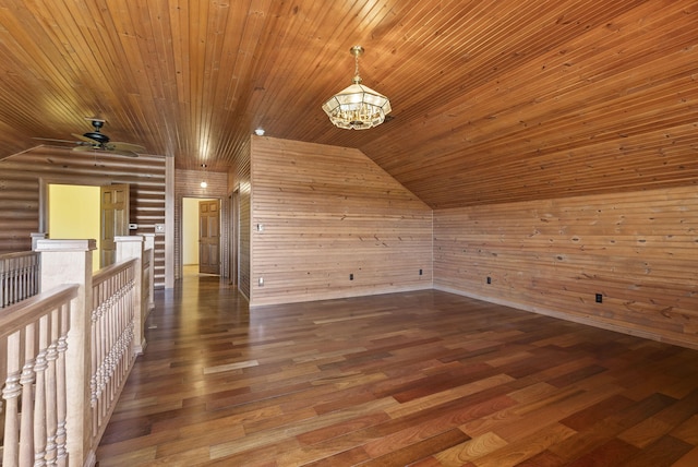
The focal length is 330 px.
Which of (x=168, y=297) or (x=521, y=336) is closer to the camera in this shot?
(x=521, y=336)

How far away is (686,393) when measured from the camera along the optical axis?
2.46 m

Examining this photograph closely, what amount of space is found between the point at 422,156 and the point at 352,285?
2.56 meters

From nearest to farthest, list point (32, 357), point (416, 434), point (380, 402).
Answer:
point (32, 357) → point (416, 434) → point (380, 402)

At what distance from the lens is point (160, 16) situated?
2.31 metres

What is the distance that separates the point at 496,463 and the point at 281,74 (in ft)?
11.2

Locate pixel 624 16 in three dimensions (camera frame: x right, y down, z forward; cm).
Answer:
(182, -143, 217)

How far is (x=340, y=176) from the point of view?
581 centimetres

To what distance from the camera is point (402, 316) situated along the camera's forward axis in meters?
4.58

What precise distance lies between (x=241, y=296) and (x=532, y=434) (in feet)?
16.5

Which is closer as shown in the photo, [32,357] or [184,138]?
[32,357]

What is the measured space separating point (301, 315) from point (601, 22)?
13.9 feet

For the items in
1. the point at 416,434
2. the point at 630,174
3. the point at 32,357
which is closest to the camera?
the point at 32,357

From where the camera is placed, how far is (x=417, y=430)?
2006 mm

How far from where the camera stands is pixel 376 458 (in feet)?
5.75

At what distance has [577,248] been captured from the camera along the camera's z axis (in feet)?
14.6

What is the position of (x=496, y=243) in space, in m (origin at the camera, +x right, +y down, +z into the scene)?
(2.51, 0.18, 5.57)

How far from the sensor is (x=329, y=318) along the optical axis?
450 cm

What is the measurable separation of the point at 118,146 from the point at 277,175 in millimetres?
2141

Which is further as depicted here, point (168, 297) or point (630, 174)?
point (168, 297)

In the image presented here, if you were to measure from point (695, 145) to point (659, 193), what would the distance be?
90cm

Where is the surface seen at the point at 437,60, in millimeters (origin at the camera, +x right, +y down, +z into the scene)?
(775, -1508, 2857)

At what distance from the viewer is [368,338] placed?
3.66m
